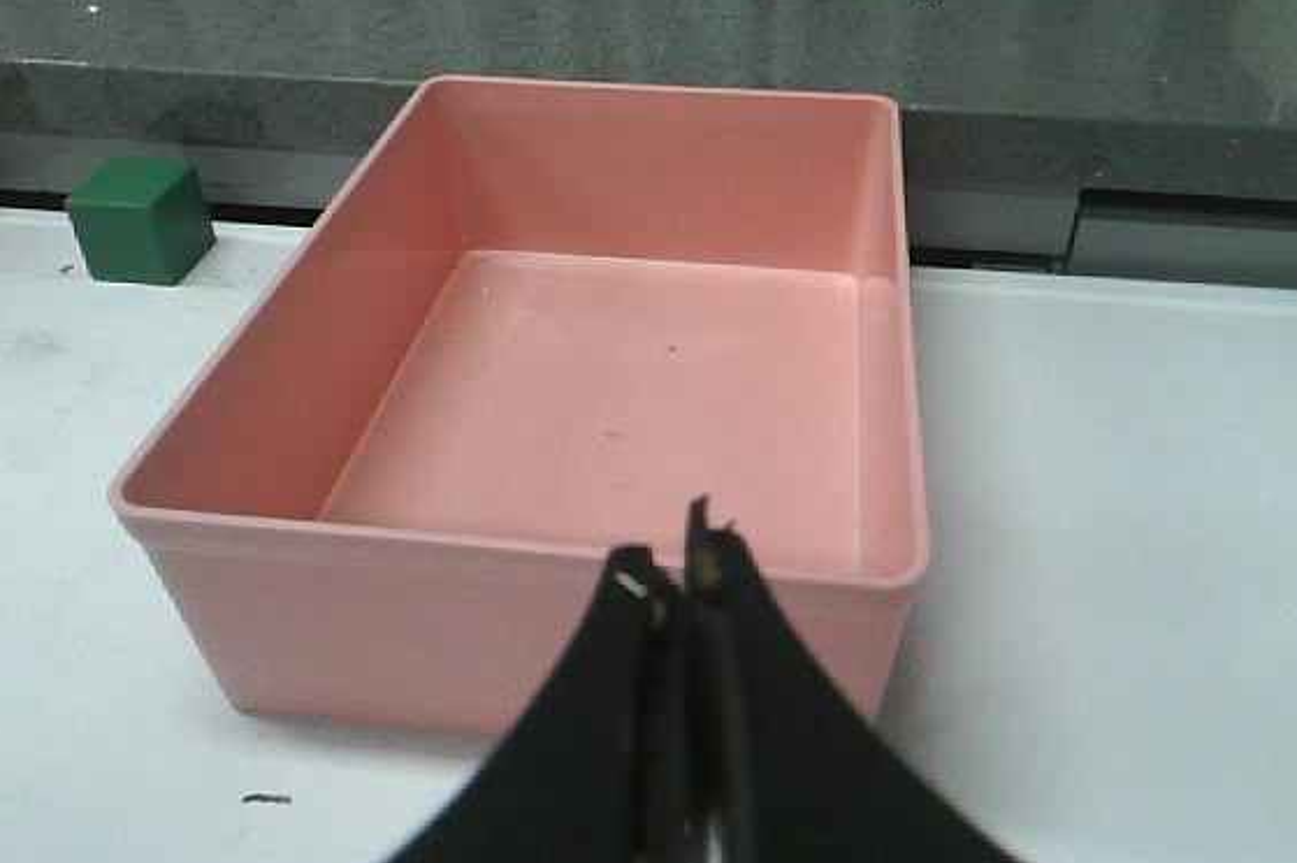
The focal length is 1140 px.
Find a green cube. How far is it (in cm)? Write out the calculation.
Position in the image: (138, 214)
Edges: (121, 159), (159, 284)
Apparent span = sqrt((159 - 121)^2 + (284 - 159)^2) = 131 px
Actual span ≈ 7.1 cm
Distance from the camera = focal length * actual span / apparent span = 1140 * 7.1 / 131 = 61.8 cm
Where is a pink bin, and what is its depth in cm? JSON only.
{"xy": [581, 307], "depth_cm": 58.1}
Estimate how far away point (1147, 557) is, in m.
0.446
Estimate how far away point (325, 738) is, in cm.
38.4
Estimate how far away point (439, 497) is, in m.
0.470
